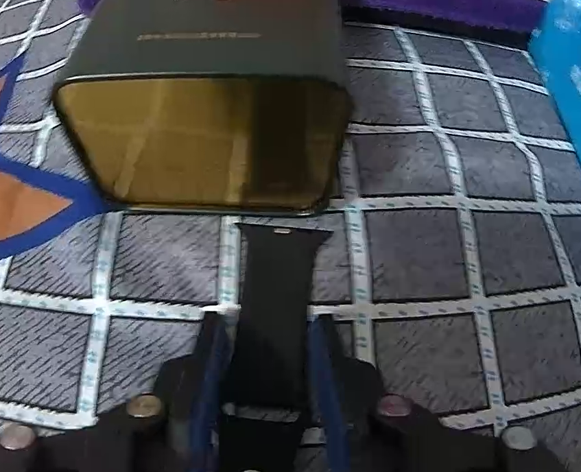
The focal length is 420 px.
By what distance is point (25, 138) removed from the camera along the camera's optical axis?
0.152m

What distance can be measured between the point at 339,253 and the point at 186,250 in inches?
1.98

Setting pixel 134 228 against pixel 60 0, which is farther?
pixel 60 0

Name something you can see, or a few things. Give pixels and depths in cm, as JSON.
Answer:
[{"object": "box", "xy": [206, 101], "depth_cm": 9.8}, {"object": "bed", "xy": [446, 252], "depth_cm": 14.1}, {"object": "strap", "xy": [271, 328], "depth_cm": 12.4}]

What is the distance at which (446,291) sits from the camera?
0.442 feet

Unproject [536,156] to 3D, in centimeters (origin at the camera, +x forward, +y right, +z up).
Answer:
(16.7, 11.3, 3.5)

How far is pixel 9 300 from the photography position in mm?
120

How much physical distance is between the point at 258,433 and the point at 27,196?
121mm

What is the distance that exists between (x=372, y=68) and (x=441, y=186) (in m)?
0.069

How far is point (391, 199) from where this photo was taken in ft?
0.492

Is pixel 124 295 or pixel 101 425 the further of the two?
pixel 124 295

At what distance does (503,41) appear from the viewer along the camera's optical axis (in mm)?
207

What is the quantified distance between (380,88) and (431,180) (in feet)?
0.171

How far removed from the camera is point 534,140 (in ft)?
0.568

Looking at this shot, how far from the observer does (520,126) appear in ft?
0.577

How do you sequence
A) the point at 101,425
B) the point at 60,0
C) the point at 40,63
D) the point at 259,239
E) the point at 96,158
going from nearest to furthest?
1. the point at 101,425
2. the point at 96,158
3. the point at 259,239
4. the point at 40,63
5. the point at 60,0

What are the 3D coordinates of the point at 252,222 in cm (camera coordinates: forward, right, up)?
(14.2, -1.3, 0.4)

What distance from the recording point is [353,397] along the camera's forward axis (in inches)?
3.35
